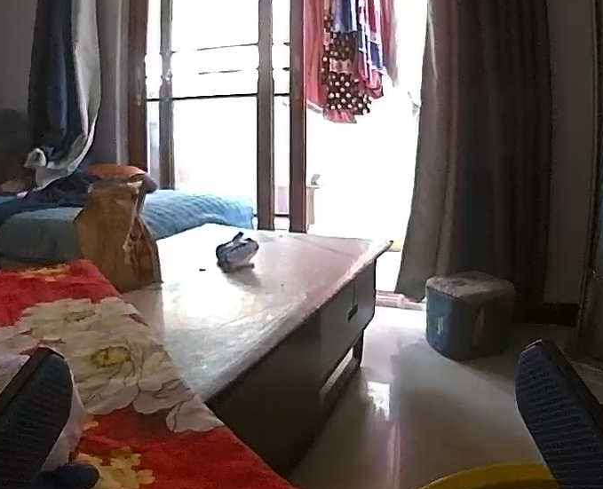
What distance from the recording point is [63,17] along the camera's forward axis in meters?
2.617

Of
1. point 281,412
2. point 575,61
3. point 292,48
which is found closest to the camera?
point 281,412

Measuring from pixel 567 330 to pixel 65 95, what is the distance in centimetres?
266.1

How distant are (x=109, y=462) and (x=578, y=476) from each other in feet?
1.105

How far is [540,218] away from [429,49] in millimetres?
785

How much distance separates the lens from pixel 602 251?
1677 millimetres

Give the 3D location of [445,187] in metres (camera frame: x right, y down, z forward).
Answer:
(0.559, -0.217, 2.075)

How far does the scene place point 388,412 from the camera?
1.538 m

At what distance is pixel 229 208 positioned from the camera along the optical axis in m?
2.496

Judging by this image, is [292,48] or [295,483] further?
[292,48]

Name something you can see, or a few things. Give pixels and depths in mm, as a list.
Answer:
- brown paper bag (115, 237): 1187 mm

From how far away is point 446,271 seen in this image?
2.109 m

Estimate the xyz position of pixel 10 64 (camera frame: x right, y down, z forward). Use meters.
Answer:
(-1.925, -1.165, 3.113)

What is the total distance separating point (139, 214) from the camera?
49.68 inches

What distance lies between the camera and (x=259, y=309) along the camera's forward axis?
3.763ft

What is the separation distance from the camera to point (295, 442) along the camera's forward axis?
3.995 feet

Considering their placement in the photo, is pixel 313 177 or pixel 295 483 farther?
pixel 313 177

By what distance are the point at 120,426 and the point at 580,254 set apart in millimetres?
2000
